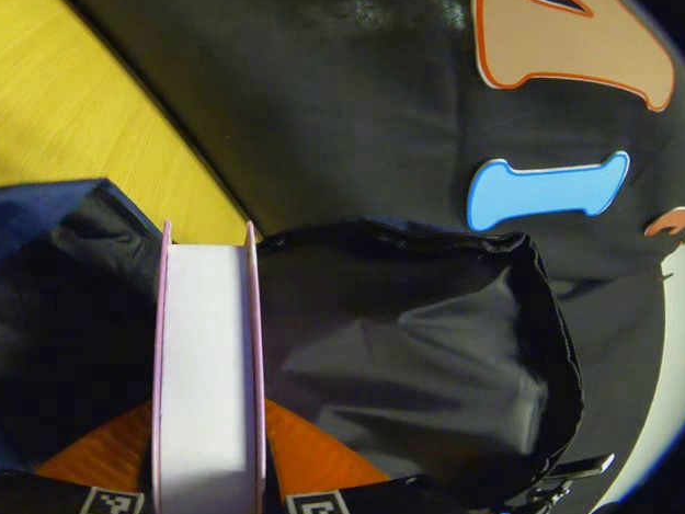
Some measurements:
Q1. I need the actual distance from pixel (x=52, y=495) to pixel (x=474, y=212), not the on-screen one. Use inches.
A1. It's about 19.8 inches.

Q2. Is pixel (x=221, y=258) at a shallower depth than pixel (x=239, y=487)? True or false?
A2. false

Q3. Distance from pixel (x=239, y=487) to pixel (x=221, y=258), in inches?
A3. My estimate is 3.6 inches.

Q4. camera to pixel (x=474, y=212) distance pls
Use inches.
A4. About 18.1 inches.

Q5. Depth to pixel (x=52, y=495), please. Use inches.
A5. Close to 1.6 inches.

